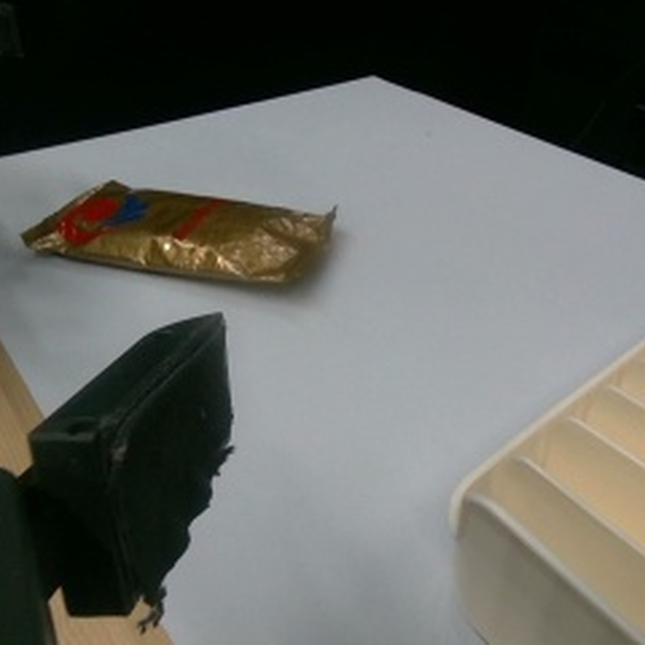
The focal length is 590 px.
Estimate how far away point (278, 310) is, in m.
0.361
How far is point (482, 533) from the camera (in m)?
0.162
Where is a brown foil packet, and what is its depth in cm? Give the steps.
Location: (159, 232)
Edge pixels: (52, 215), (324, 251)
Size in the image = √((324 − 52)² + (251 − 215)²) = 274 px
True size ≈ 19.4 cm
Distance from the camera = focal length × true size ÷ size in the image = 590 × 19.4 ÷ 274 = 41.8 cm
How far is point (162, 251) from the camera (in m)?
0.373
